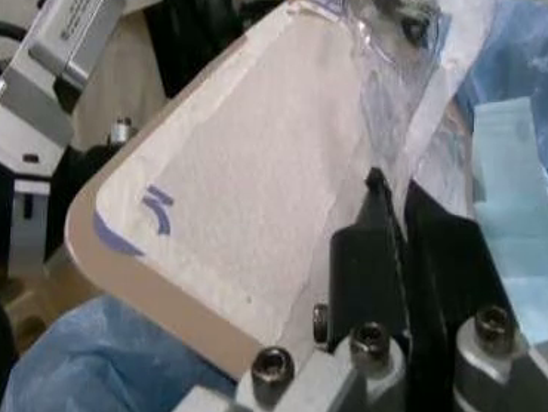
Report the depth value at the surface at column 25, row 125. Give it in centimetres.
21.1 centimetres
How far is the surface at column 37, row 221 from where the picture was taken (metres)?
0.209 metres
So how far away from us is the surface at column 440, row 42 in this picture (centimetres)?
12.7 centimetres
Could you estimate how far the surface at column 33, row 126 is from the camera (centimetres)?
21.3 centimetres
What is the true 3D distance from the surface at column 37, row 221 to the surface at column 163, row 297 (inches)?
3.1 inches
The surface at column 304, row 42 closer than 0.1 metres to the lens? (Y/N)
N
